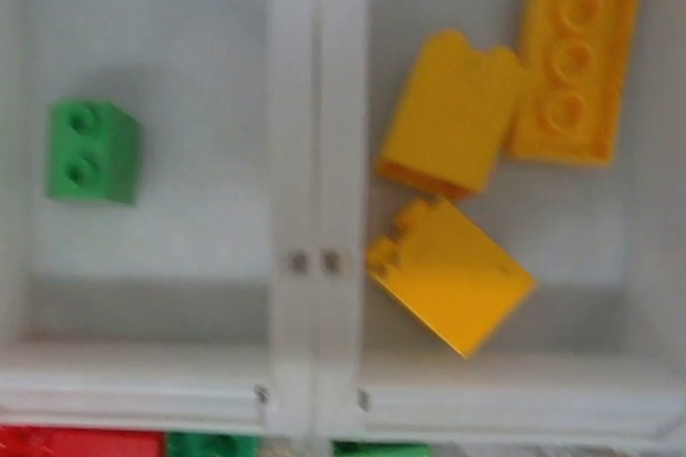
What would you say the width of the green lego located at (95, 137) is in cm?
The true width of the green lego located at (95, 137) is 3.2 centimeters.
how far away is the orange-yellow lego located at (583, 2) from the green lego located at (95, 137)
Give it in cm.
Measured in 3D, the distance from the green lego located at (95, 137) to the orange-yellow lego located at (583, 2) is 16.4 centimeters.
